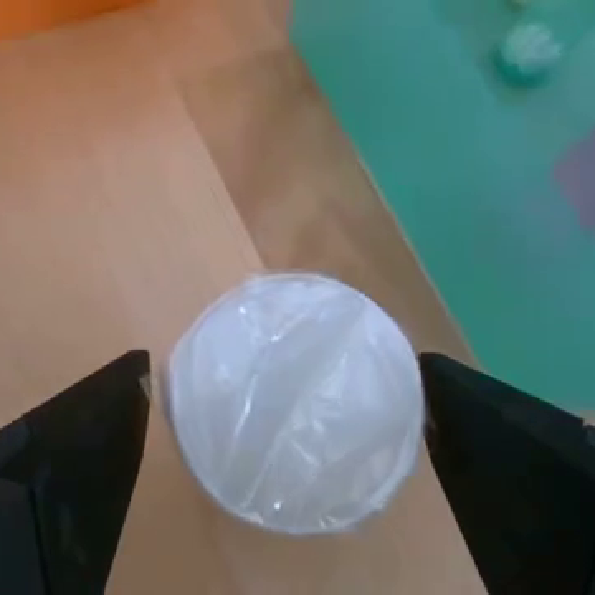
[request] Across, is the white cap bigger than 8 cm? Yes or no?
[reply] no
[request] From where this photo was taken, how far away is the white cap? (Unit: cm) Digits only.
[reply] 9.4
